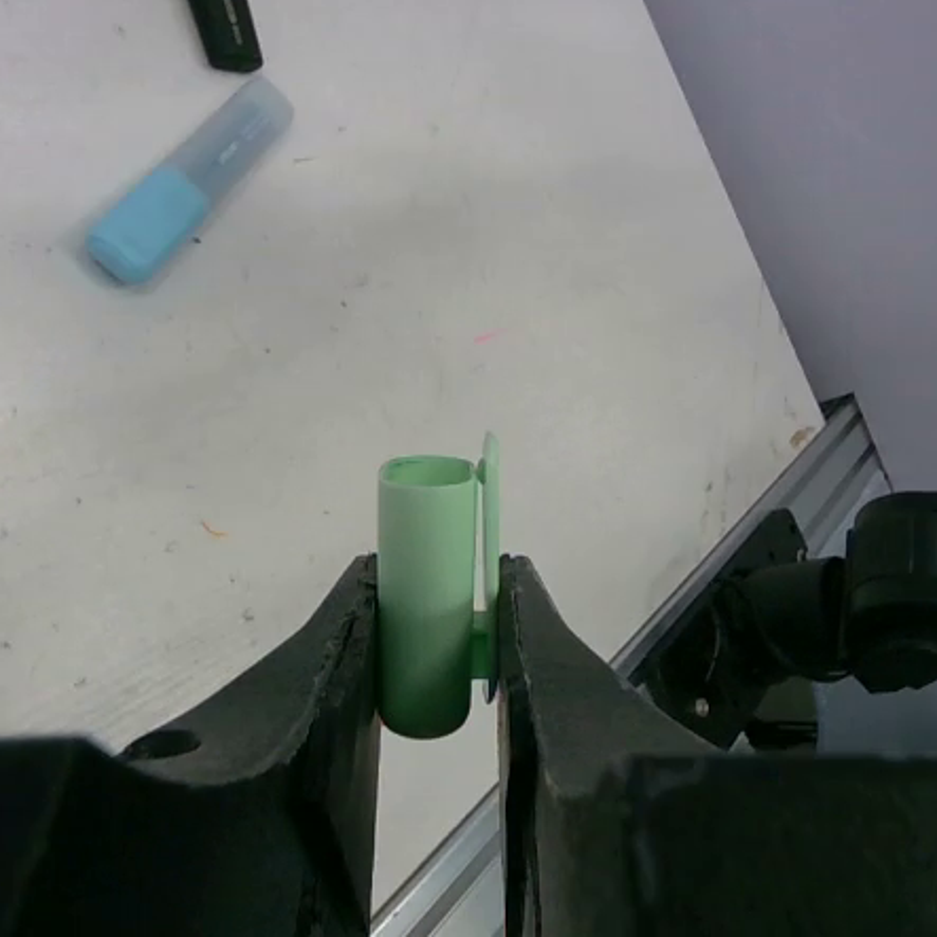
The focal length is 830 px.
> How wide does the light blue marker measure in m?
0.023
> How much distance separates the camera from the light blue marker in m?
0.285
